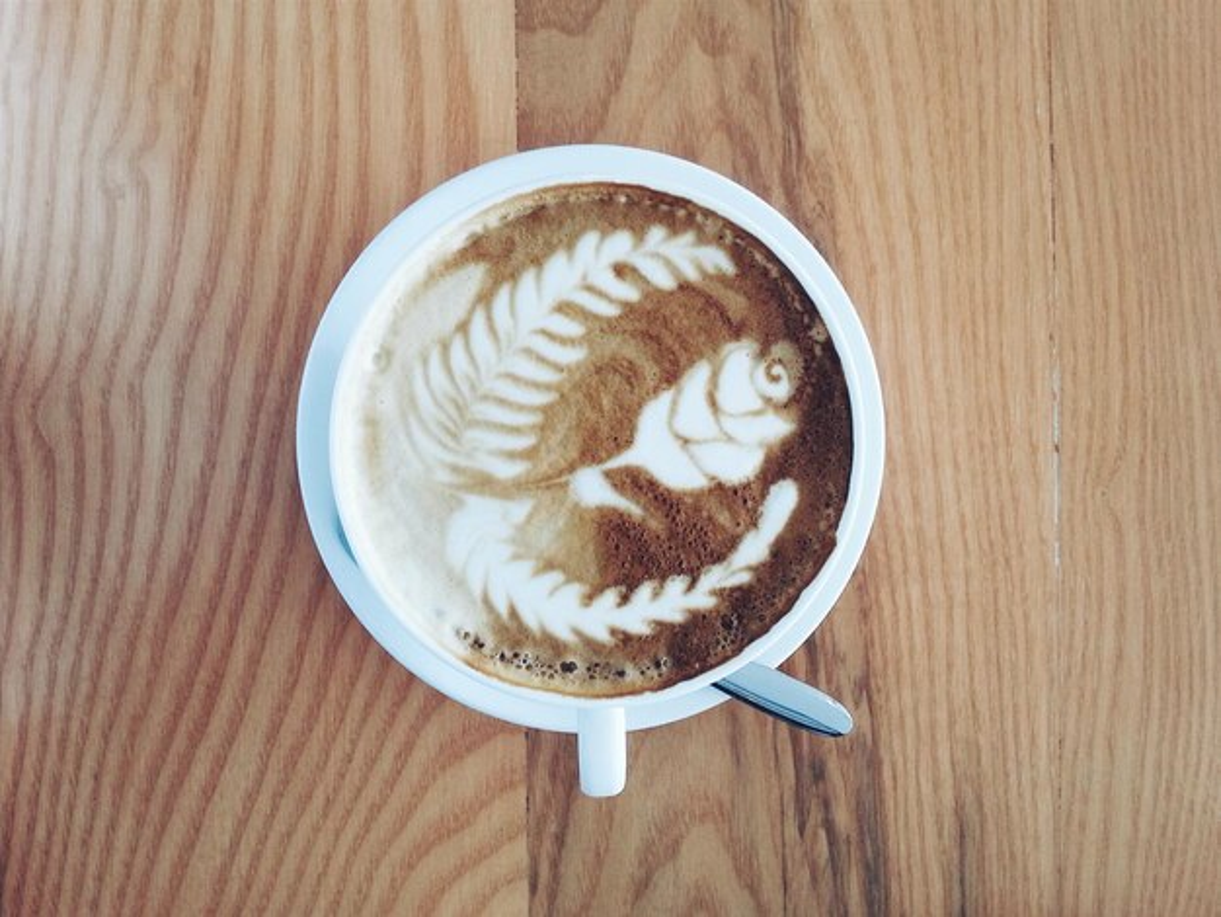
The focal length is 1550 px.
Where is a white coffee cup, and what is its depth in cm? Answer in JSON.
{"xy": [449, 668], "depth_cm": 33.2}
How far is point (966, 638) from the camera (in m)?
0.36
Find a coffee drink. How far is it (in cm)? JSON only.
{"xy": [591, 441], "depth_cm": 31.8}
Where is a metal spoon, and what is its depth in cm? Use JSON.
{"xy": [787, 699], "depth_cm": 33.1}
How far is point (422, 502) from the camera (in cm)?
31.8
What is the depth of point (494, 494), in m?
0.32
